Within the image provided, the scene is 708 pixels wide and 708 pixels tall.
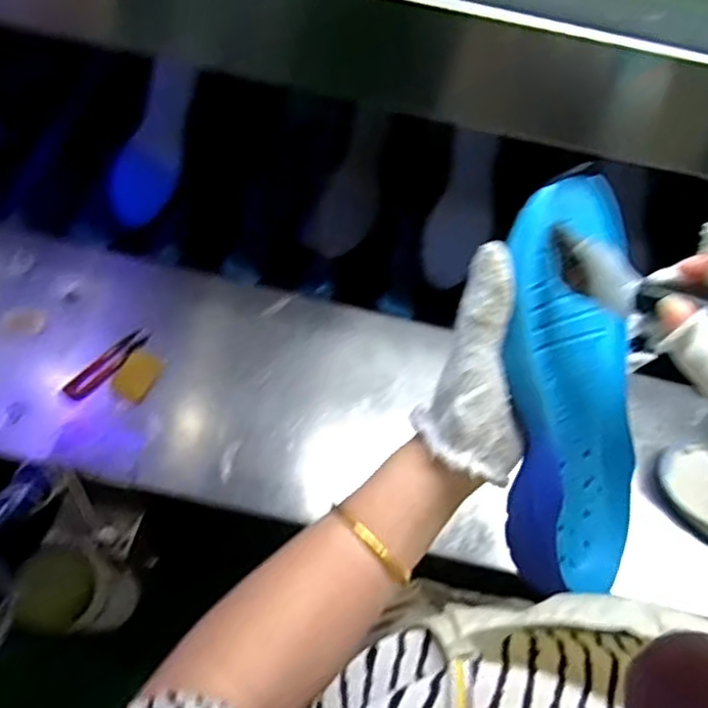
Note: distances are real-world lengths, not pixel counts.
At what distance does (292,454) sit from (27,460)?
0.258 m

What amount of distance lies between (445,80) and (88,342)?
489 mm

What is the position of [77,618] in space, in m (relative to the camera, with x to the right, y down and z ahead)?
(-0.276, 0.266, 0.759)

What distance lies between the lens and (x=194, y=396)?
76.7cm

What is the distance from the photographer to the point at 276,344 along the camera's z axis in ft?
2.571

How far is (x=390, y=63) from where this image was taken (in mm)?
808

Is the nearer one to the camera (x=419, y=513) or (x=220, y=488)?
(x=419, y=513)

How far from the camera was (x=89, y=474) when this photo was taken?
0.725 metres

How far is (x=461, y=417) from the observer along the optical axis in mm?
367

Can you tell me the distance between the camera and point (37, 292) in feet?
2.663

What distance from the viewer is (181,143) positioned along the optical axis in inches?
35.06

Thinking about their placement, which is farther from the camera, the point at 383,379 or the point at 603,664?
the point at 383,379

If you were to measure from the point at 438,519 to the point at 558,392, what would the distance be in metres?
0.103

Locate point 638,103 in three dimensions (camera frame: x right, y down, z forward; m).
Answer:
(0.243, -0.214, 0.570)

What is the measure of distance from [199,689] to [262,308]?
0.502 m

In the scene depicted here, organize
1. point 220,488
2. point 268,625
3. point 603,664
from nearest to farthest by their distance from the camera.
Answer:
point 603,664
point 268,625
point 220,488

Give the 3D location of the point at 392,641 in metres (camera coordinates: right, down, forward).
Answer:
(0.018, 0.124, 0.310)

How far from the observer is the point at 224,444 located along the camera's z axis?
74.8 cm

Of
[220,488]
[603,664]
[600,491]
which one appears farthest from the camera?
[220,488]

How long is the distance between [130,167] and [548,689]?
0.804 meters

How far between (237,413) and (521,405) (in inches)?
16.85

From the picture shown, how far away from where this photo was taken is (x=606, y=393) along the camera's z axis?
1.404 ft

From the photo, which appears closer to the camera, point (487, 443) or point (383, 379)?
point (487, 443)
